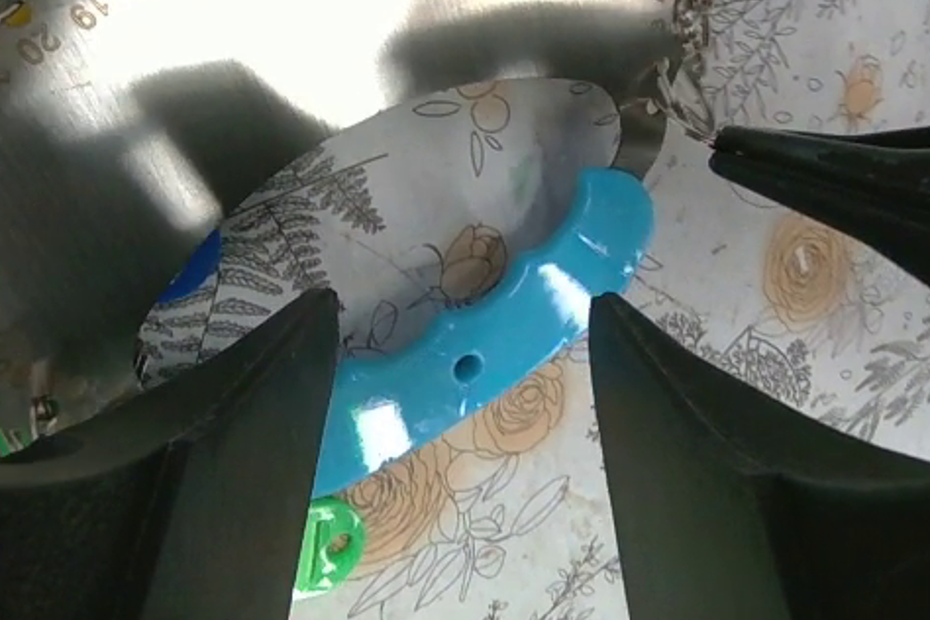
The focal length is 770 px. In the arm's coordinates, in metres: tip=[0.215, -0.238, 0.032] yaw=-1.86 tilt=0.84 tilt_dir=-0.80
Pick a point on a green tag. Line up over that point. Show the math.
Green tag: pixel (330, 552)
Going straight down, the gripper lands at: (407, 275)
Gap right in the picture ≈ -0.022 m
Gap up in the picture ≈ -0.059 m
Picture right, in the arm's axes = (cos(yaw), sin(yaw)) = (cos(-1.86), sin(-1.86)) = (-0.285, -0.958)
Picture up, in the arm's axes = (-sin(yaw), cos(yaw)) = (0.958, -0.285)
Move = gap right · picture right + gap up · picture up = -0.022 · (-0.285, -0.958) + (-0.059) · (0.958, -0.285) = (-0.050, 0.038) m
New position = tip + move = (0.215, -0.238) + (-0.050, 0.038) = (0.165, -0.200) m
Length of the move = √((-0.050)² + 0.038²) = 0.063 m
Lined up before moving (within 0.02 m)? 0.063 ≥ 0.02, so no
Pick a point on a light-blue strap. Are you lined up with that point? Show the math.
Light-blue strap: pixel (397, 403)
Going straight down, the gripper lands at: (407, 275)
Gap right in the picture ≈ -0.009 m
Gap up in the picture ≈ -0.023 m
Picture right, in the arm's axes = (cos(yaw), sin(yaw)) = (cos(-1.86), sin(-1.86)) = (-0.285, -0.958)
Picture up, in the arm's axes = (-sin(yaw), cos(yaw)) = (0.958, -0.285)
Move = gap right · picture right + gap up · picture up = -0.009 · (-0.285, -0.958) + (-0.023) · (0.958, -0.285) = (-0.019, 0.015) m
New position = tip + move = (0.215, -0.238) + (-0.019, 0.015) = (0.196, -0.223) m
Length of the move = √((-0.019)² + 0.015²) = 0.024 m
Lined up (within 0.02 m)? 0.024 ≥ 0.02, so no
